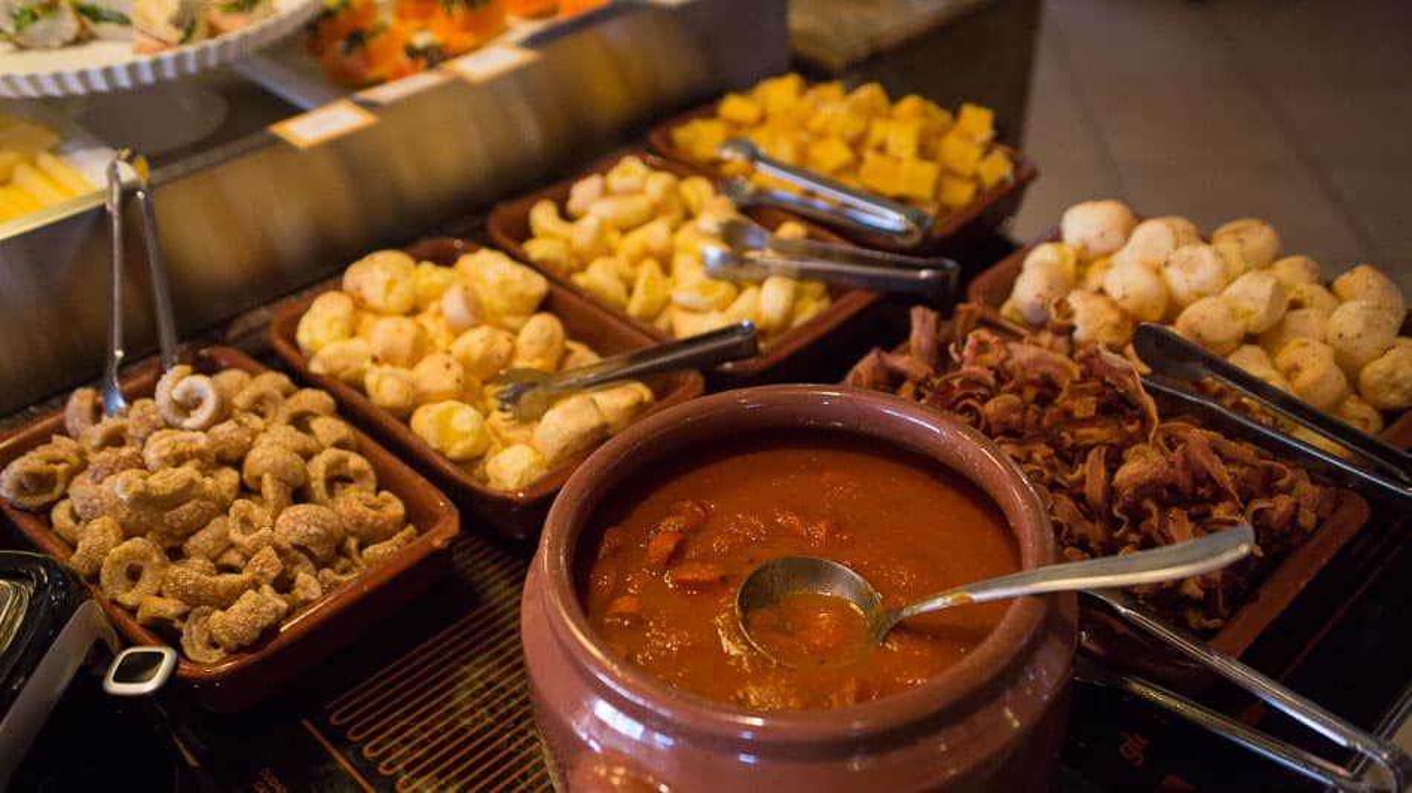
(1) Estimate, in the real 3D scene, the distance from the surface at <305, 553> to the metal serving spoon at pixel <1008, 585>. Give it in meters.
Solution: 0.376
(2) Estimate, in the real 3D scene, the distance from the surface at <416, 502> to the serving tongs at pixel <156, 273>. Give it in meters.
Solution: 0.240
(3) Estimate, in the real 3D scene, the distance from the surface at <749, 165> to the surface at <561, 664>. Give it in meters.
Solution: 0.622
(4) Which is the more faraway one, the serving tongs at pixel <156, 273> or the metal serving spoon at pixel <1008, 585>?
Solution: serving tongs
(5) Where along the depth axis is the surface at <416, 502>, counting from the camera, in meters?
Solution: 0.829
(6) Estimate how far from the lens the surface at <305, 553> is. Give it in meters.
Solution: 0.778
(7) From the camera's point of view, is the surface at <561, 664> more than 0.3 m away? True or false?
Solution: true
(8) Find the distance between the surface at <749, 165> and the camera. Give it in meters.
Solution: 1.158
